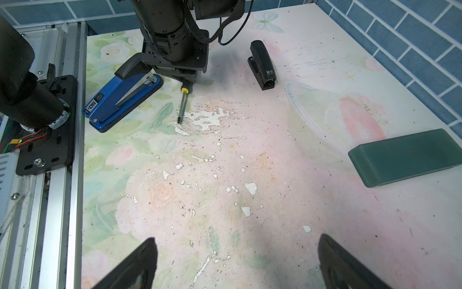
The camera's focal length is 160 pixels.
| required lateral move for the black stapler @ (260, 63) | right |
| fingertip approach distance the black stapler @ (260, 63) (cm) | 33.1 |
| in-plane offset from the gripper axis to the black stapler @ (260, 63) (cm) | right by 6.2 and up by 8.6 |
